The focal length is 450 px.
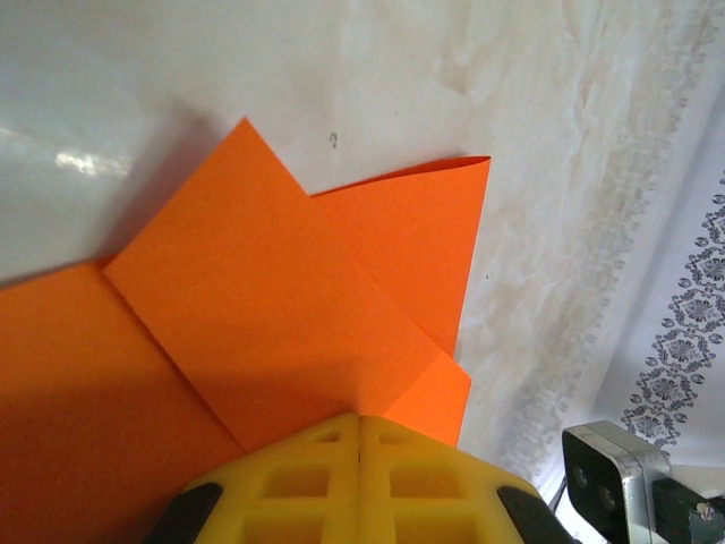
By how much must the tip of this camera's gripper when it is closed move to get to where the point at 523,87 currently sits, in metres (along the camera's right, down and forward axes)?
(0.040, -0.080, 0.014)

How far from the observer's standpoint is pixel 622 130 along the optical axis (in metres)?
0.205

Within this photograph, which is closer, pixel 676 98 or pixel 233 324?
pixel 233 324

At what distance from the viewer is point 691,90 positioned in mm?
345

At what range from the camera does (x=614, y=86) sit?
17.0 centimetres

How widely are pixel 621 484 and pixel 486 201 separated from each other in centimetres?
14.5

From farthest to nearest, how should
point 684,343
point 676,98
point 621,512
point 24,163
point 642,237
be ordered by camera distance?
point 684,343
point 642,237
point 676,98
point 621,512
point 24,163

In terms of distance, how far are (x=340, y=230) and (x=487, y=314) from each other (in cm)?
8.7

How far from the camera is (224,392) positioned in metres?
0.062

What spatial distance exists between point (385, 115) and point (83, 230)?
4.8 centimetres

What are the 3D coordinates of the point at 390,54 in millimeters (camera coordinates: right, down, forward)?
(5, -34, 68)

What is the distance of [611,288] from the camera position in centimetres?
35.6

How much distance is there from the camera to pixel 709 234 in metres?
0.596

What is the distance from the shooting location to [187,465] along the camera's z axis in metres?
0.061

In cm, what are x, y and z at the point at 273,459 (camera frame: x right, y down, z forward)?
(-1.3, 3.0, 7.2)

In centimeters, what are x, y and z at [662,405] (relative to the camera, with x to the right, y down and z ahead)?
(43.6, 18.4, 62.6)

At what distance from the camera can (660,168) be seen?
0.351m

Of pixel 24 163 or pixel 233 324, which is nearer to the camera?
pixel 24 163

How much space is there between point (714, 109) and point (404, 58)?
0.718 meters

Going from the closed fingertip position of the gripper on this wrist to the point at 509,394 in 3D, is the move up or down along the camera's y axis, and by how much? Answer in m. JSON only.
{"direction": "down", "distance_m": 0.020}

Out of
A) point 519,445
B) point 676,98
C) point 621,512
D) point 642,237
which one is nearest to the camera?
point 621,512

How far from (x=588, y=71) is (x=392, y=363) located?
0.388 feet

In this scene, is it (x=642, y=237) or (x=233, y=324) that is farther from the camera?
(x=642, y=237)

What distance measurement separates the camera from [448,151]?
3.55 inches

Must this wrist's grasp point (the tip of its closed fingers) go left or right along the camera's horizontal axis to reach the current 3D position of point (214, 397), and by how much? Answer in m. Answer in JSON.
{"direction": "left", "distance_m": 0.020}

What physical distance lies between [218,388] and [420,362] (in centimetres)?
4.9

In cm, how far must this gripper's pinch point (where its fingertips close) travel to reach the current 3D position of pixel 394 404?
1.0
